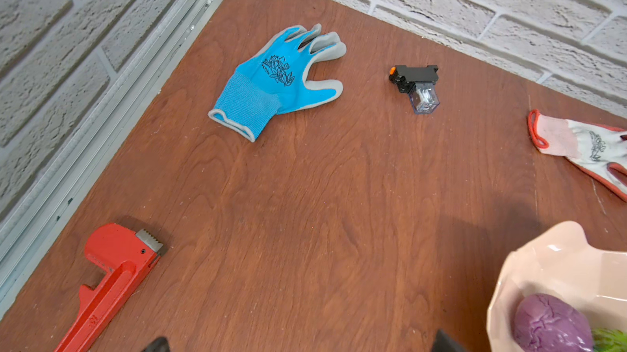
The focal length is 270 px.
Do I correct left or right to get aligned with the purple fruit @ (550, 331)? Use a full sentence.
Aligning the TCP with the purple fruit @ (550, 331) requires a shift to the right.

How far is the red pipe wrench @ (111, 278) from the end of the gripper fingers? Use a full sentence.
Measured at the fingertips, my distance to the red pipe wrench @ (111, 278) is 22 centimeters.

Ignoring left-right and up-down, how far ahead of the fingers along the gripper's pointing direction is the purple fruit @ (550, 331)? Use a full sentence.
The purple fruit @ (550, 331) lies ahead of the gripper tips, along the gripper axis, by 10 centimeters.

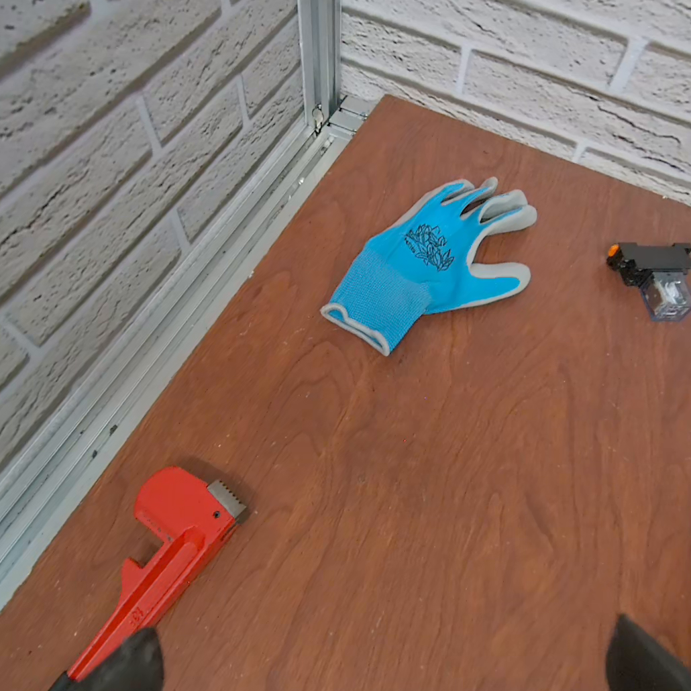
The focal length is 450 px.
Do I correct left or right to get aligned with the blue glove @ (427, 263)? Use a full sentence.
Aligning the TCP with the blue glove @ (427, 263) requires a shift to the right.

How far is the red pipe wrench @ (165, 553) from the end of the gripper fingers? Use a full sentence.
Measured at the fingertips, my distance to the red pipe wrench @ (165, 553) is 21 centimeters.

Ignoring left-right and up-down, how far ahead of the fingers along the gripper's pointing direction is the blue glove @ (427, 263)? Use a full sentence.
The blue glove @ (427, 263) lies ahead of the gripper tips, along the gripper axis, by 33 centimeters.

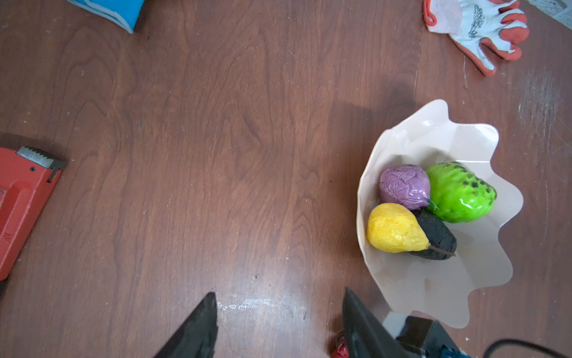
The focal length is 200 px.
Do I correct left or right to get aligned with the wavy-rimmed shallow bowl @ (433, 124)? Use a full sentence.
Aligning the TCP with the wavy-rimmed shallow bowl @ (433, 124) requires a shift to the right.

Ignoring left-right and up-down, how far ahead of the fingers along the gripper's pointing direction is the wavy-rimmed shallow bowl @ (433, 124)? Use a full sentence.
The wavy-rimmed shallow bowl @ (433, 124) lies ahead of the gripper tips, along the gripper axis, by 21 centimeters.

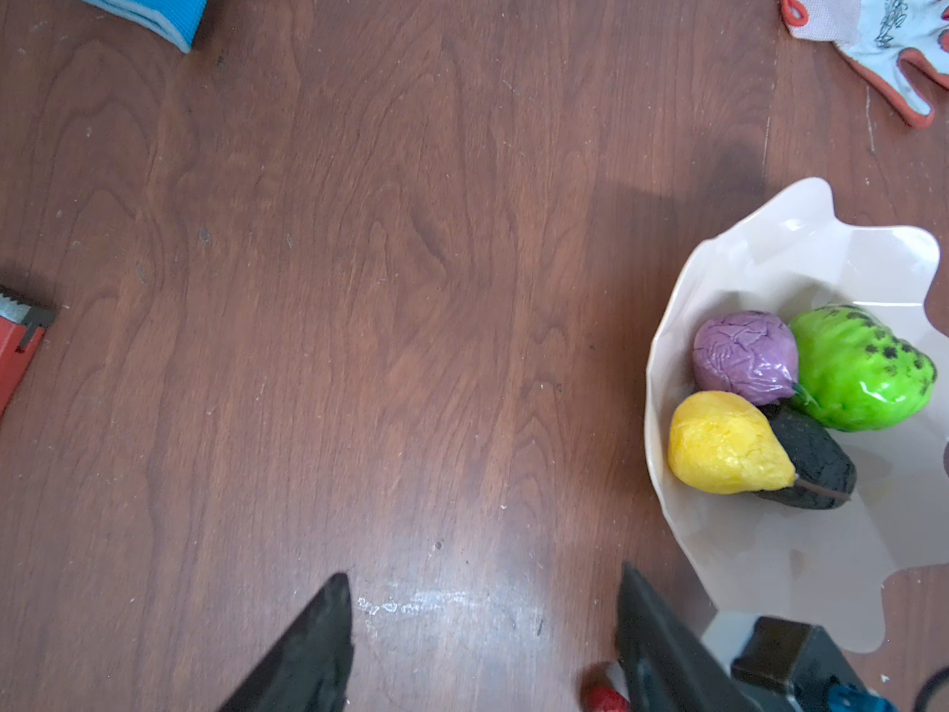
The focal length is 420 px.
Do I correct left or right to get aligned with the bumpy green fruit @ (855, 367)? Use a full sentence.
Aligning the TCP with the bumpy green fruit @ (855, 367) requires a shift to the right.

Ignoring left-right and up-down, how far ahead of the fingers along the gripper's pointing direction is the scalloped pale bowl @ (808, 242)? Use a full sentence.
The scalloped pale bowl @ (808, 242) lies ahead of the gripper tips, along the gripper axis, by 22 centimeters.

